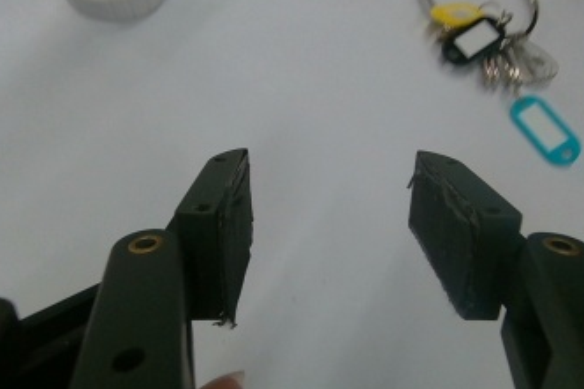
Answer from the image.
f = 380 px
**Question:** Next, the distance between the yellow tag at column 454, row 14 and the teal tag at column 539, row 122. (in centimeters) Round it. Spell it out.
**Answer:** eight centimetres

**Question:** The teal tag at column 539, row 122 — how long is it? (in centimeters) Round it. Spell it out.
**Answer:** five centimetres

